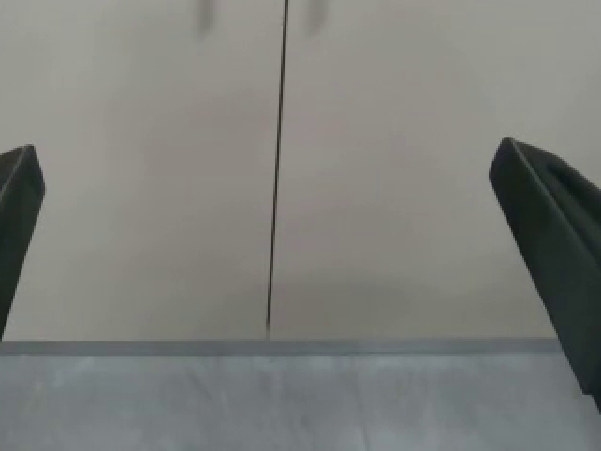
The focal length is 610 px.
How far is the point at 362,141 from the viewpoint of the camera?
20.65 inches

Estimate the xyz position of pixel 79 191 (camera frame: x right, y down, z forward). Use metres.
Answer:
(-0.204, -0.031, 0.530)

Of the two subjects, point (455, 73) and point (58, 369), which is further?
point (58, 369)

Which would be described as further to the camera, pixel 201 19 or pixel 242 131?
pixel 242 131

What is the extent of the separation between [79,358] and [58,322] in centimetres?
13.3

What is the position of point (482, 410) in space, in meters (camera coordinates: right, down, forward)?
(0.225, 0.233, 0.801)

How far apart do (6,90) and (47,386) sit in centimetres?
44.6

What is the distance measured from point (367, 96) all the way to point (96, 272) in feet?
1.084

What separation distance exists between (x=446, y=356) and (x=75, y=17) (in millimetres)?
649

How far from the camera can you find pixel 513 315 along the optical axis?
73.0 centimetres

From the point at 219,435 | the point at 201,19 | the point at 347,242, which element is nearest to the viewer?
the point at 201,19

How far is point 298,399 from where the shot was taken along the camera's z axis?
30.74 inches

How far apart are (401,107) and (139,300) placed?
0.349 metres

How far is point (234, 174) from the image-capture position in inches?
21.12

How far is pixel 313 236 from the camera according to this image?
60.5 centimetres

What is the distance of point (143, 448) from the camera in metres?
0.717

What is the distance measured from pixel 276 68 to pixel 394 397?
0.497 m

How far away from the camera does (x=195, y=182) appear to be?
1.766 ft

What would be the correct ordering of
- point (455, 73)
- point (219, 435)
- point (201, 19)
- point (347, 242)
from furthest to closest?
point (219, 435) → point (347, 242) → point (455, 73) → point (201, 19)

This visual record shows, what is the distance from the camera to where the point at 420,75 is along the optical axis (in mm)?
484

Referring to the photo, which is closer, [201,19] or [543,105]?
[201,19]

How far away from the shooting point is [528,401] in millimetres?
819

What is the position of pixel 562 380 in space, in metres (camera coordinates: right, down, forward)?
(0.341, 0.204, 0.846)
